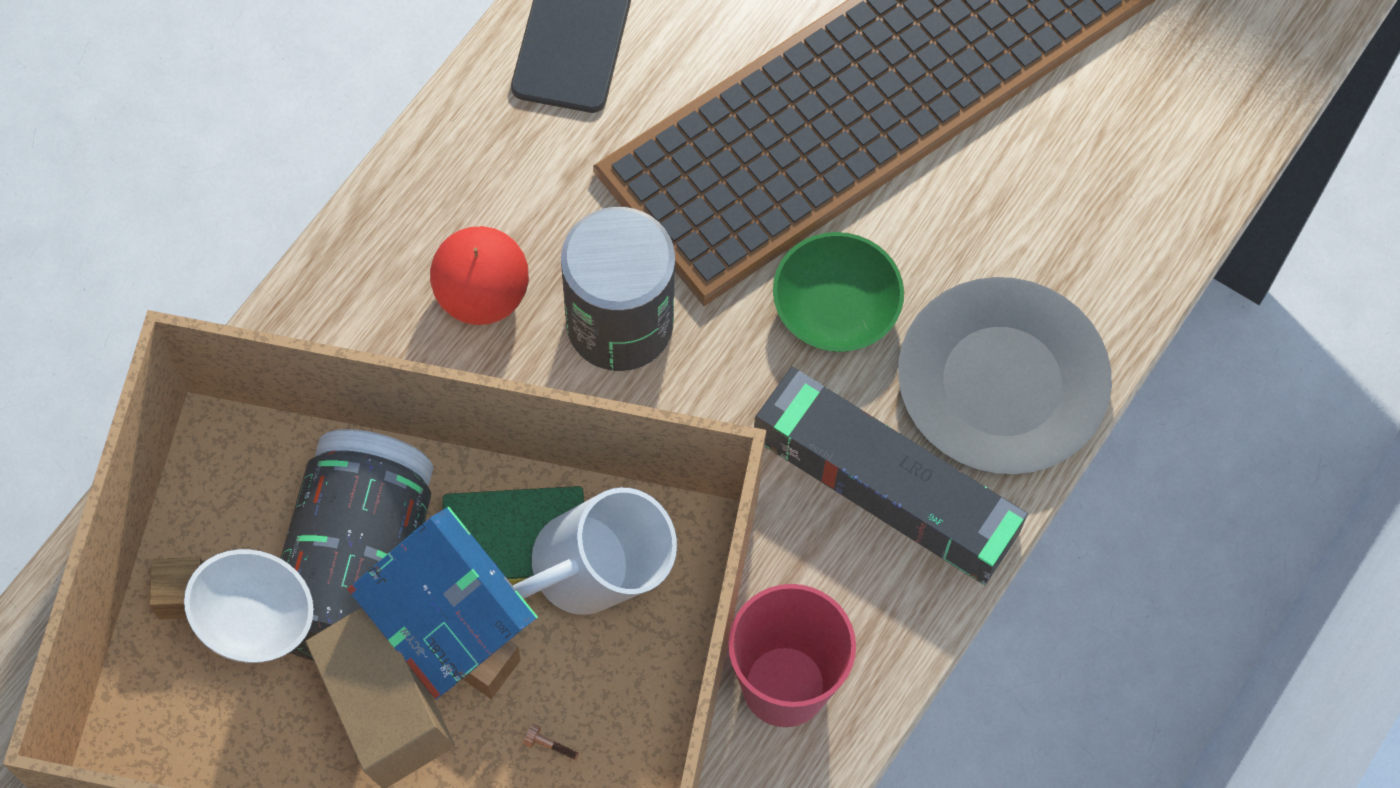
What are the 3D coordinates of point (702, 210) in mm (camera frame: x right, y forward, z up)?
(2, 1707, 128)

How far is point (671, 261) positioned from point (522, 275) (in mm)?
120

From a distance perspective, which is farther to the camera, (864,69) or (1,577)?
(1,577)

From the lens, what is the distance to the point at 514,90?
1.751 metres

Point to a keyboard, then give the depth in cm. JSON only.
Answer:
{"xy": [835, 121], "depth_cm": 173.5}

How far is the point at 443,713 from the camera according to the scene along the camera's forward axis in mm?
1581

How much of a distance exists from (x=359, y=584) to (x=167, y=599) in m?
0.169

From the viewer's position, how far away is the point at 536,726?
156.7cm

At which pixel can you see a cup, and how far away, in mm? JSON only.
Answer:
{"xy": [791, 652], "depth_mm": 1599}

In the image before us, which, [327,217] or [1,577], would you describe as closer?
[327,217]

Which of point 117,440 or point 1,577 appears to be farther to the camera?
point 1,577

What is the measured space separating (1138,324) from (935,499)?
0.699 feet

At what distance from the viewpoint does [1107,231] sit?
67.91 inches

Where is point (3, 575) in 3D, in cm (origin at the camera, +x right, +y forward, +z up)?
(-70.3, 247.8, -18.3)

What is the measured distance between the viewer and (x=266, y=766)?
5.136 feet

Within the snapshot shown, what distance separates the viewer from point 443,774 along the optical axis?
1566mm

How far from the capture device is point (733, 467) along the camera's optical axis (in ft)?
5.203

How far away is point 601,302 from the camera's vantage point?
1.578 meters

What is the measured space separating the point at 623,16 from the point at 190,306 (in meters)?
0.969
